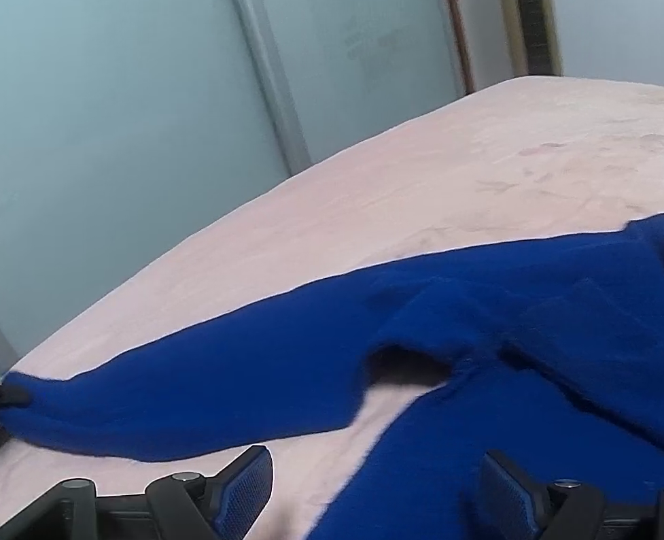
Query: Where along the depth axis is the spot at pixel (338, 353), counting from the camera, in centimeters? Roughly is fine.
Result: About 27 cm.
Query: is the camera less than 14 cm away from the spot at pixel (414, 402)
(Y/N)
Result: N.
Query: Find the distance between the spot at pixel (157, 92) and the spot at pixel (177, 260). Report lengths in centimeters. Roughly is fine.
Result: About 52 cm.
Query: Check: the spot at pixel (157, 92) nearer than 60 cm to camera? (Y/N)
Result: N.
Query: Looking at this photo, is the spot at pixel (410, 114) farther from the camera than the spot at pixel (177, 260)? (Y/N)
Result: Y.
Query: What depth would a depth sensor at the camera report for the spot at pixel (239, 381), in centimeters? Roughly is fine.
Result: About 28 cm.
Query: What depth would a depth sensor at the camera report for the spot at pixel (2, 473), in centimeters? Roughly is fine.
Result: About 28 cm.
